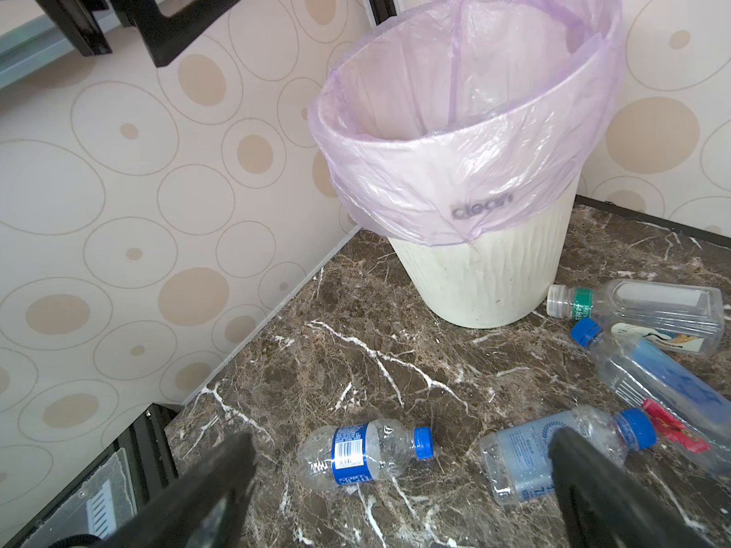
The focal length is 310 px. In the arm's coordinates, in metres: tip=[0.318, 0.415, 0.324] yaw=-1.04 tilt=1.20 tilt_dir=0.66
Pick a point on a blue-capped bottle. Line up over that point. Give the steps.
Blue-capped bottle: pixel (533, 445)
Spot straight below the gripper: (490, 517)
Gap right in the picture ≈ 0.054 m
Gap up in the picture ≈ 0.047 m
Picture right, in the arm's axes = (cos(yaw), sin(yaw)) = (cos(-1.04), sin(-1.04)) = (0.506, -0.862)
Picture up, in the arm's axes = (-sin(yaw), cos(yaw)) = (0.862, 0.506)
Move = gap right * picture right + gap up * picture up = 0.054 * (0.506, -0.862) + 0.047 * (0.862, 0.506) = (0.068, -0.023) m
Goal = tip + move = (0.318, 0.415) + (0.068, -0.023) = (0.386, 0.392) m
Length of the move = sqrt(0.068^2 + (-0.023)^2) = 0.072 m
Lined up before the move (within 0.02 m)? 0.072 >= 0.02, so no
